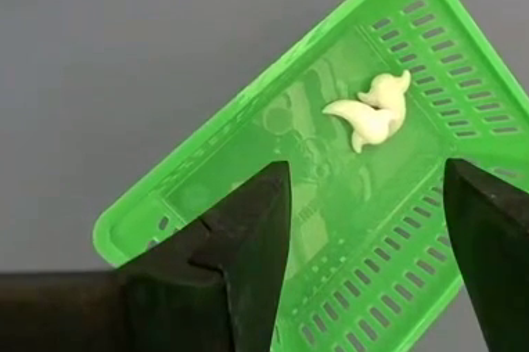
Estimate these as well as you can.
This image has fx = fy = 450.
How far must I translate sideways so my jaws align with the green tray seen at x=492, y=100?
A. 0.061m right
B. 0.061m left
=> A
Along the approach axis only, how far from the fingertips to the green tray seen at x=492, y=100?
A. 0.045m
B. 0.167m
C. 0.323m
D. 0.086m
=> D
